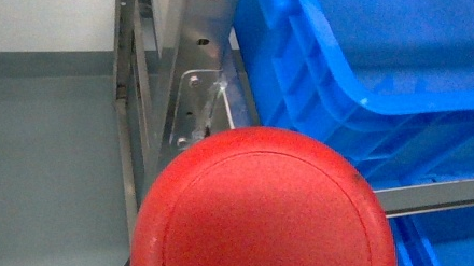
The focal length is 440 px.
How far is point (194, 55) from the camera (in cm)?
41.0
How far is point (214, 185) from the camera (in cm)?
6.8
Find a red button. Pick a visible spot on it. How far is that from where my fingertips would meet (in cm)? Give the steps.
Where the fingertips would meet: pixel (245, 209), depth ≈ 10.0 cm
Red button: pixel (261, 248), depth ≈ 6.6 cm
Forward = object depth - fingertip depth = 6.6 - 10.0 = -3.4 cm
Right of the fingertips ≈ -0.1 cm
Down from the fingertips ≈ -0.2 cm
Straight-line distance = sqrt(forward^2 + right^2 + down^2) = sqrt((-3.4)^2 + (-0.1)^2 + (-0.2)^2) = 3.4 cm
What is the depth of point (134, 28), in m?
1.110
